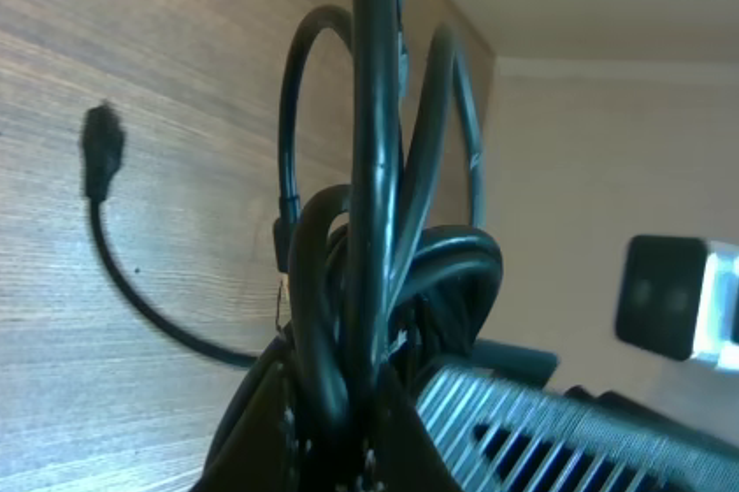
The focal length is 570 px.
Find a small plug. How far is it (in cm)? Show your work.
Position in the image: (104, 136)
Edge pixels: (101, 106), (101, 201)
Size in pixels = 201 - 106 = 95 px
True size ≈ 5.6 cm
Depth = focal length * true size / size in pixels = 570 * 5.6 / 95 = 33.6 cm
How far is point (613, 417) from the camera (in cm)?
13.4
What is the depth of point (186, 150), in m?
0.392
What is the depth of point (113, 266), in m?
0.354
